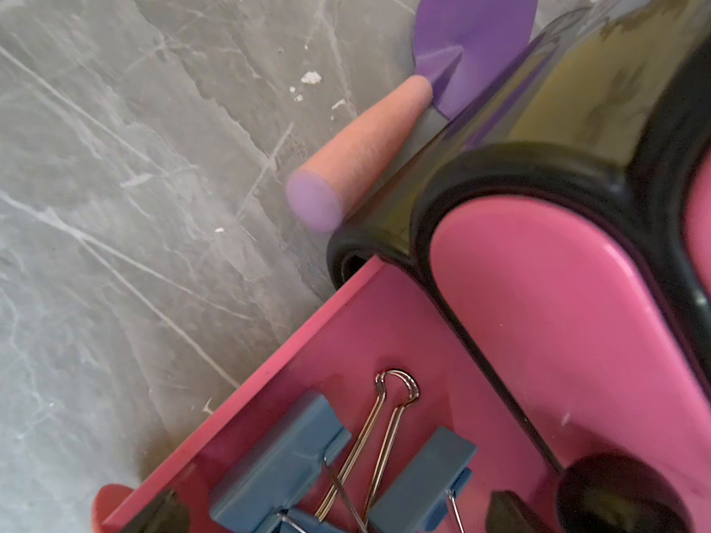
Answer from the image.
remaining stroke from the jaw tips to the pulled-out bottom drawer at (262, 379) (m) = 0.028
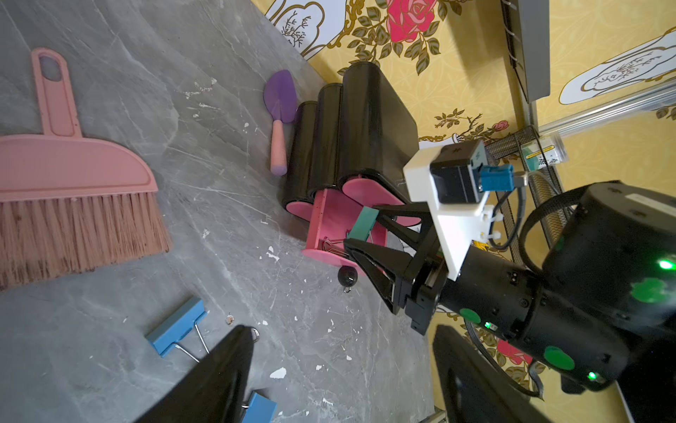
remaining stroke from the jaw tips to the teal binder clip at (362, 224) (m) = 0.158
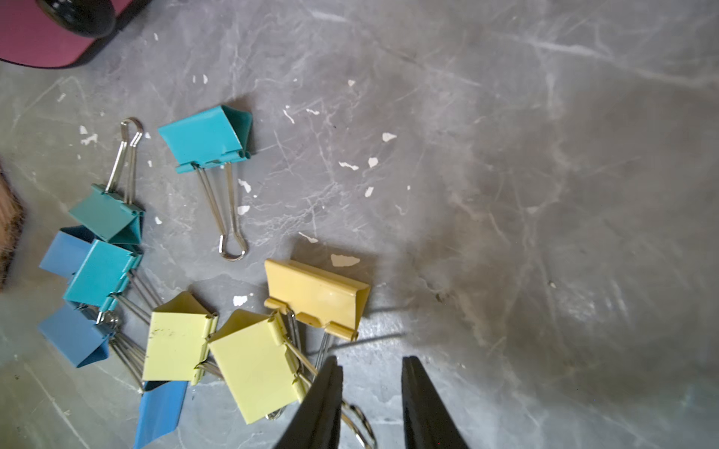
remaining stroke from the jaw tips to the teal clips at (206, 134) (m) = 0.080
